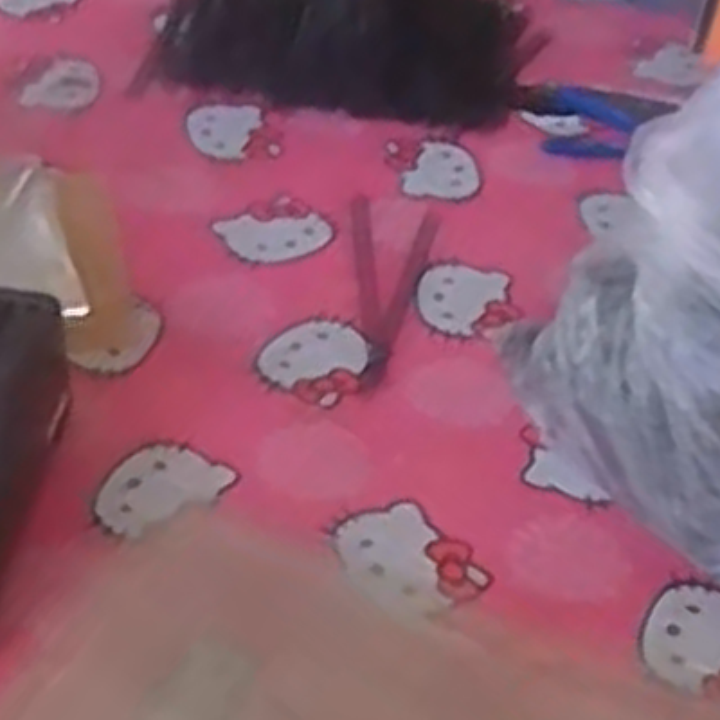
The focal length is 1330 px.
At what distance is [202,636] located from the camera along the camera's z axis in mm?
703

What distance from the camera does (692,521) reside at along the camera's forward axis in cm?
71.5

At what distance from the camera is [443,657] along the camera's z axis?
708mm

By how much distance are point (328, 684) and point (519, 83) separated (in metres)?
0.649

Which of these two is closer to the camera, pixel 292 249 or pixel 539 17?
pixel 292 249

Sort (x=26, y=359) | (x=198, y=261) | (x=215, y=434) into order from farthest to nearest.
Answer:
(x=198, y=261)
(x=215, y=434)
(x=26, y=359)

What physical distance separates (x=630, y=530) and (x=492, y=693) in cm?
15.4

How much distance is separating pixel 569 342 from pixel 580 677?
0.202 m

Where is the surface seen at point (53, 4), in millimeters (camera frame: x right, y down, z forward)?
(-280, -324, 1224)

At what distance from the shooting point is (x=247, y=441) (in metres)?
0.822

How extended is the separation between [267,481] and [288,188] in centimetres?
30.8

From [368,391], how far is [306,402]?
1.61 inches

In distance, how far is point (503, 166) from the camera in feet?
3.540

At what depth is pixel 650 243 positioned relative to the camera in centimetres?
76.2

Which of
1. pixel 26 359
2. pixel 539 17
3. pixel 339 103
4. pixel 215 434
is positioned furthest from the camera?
pixel 539 17

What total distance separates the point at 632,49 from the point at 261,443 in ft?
2.113

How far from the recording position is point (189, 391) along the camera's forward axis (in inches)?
33.44

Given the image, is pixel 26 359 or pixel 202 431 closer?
pixel 26 359

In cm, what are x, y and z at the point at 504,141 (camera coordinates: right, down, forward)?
(11.9, -18.0, 110.5)

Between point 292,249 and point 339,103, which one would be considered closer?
point 292,249

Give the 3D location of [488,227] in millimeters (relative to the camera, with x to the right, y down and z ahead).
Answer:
(97, -100, 1012)

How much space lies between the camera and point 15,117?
3.542 feet

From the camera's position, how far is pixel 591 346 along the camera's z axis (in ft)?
2.563
